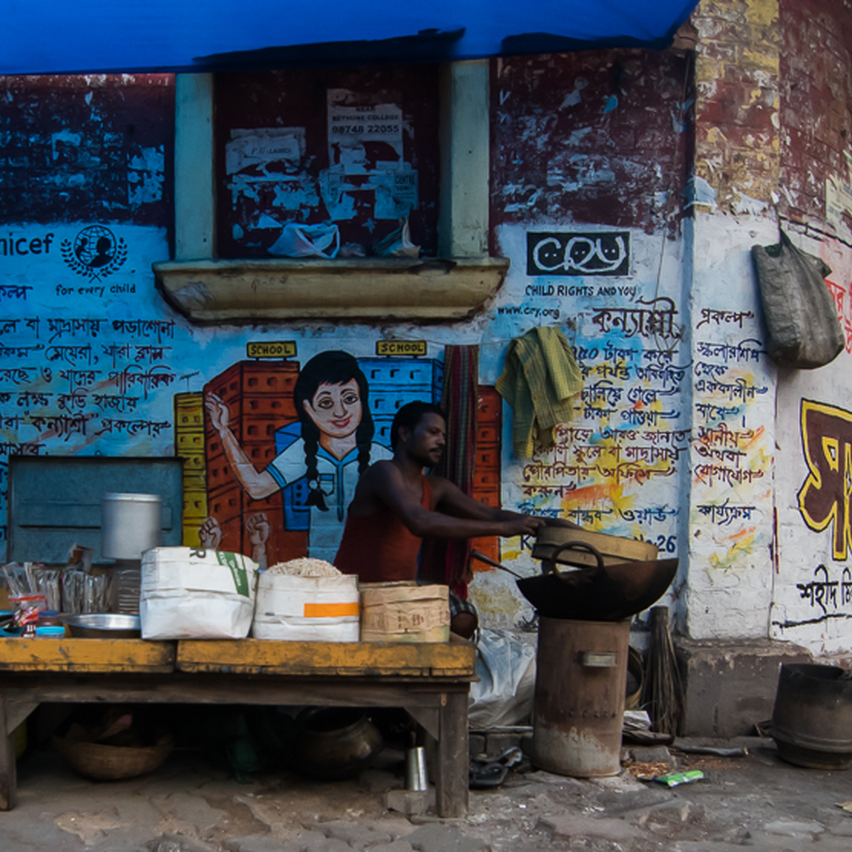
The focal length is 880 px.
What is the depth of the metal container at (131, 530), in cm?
398.8
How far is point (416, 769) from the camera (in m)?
3.621
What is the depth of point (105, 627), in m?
3.543
